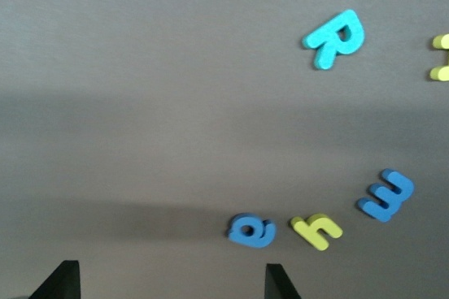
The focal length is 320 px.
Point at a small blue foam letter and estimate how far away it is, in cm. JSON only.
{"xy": [324, 40], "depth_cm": 20.1}
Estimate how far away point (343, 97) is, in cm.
21.9
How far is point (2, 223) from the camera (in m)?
0.25
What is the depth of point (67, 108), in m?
0.23
